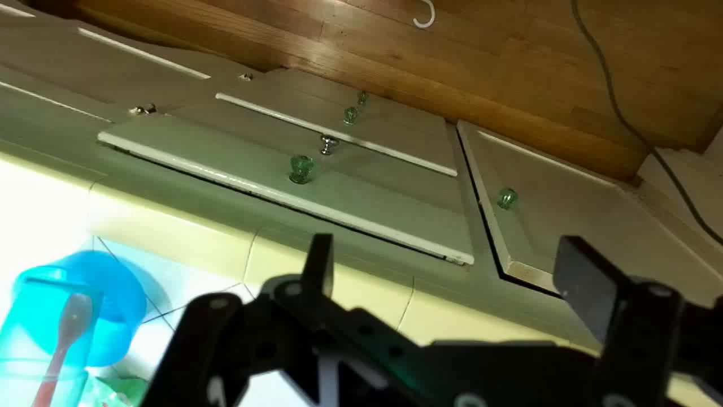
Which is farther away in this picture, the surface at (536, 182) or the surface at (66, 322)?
It would be the surface at (536, 182).
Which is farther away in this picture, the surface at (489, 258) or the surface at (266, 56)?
It would be the surface at (266, 56).
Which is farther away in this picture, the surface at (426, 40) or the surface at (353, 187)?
It would be the surface at (426, 40).
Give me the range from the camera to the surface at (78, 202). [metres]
Looks like 0.383 m.
